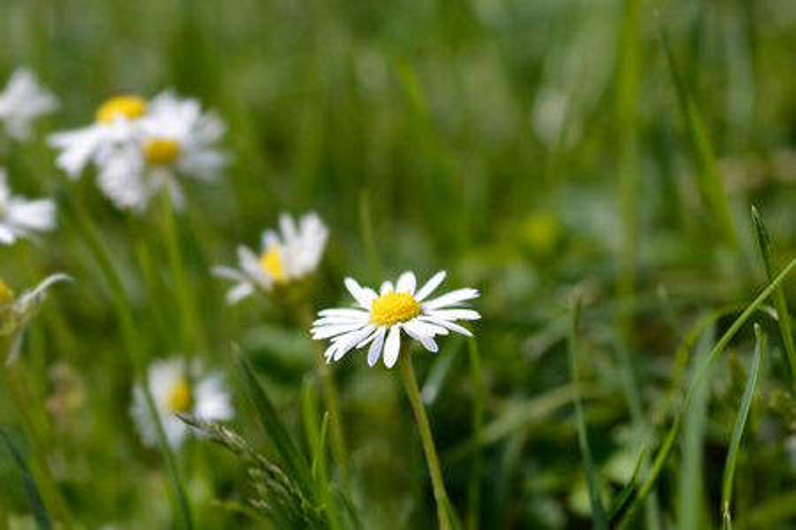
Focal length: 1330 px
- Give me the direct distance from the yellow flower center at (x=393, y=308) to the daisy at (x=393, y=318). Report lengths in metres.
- Approximately 0.002 m
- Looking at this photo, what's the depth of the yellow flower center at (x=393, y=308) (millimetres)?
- Approximately 200 mm
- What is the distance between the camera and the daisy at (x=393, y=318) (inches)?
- Approximately 7.8 in
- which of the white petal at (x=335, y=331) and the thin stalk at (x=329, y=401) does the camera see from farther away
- The thin stalk
